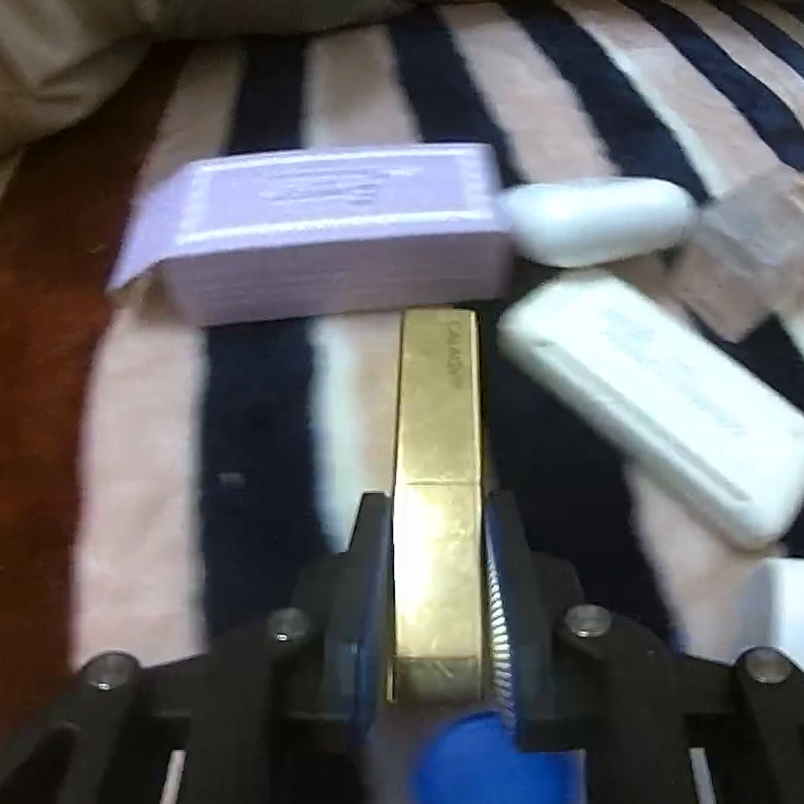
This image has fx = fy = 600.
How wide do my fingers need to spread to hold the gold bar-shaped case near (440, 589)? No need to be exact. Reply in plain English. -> About 17 millimetres, judging by the image.
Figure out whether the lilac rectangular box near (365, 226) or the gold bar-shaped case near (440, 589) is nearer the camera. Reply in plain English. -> The gold bar-shaped case sits closer.
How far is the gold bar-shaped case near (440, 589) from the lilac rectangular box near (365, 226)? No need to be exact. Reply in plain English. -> Roughly 87 millimetres.
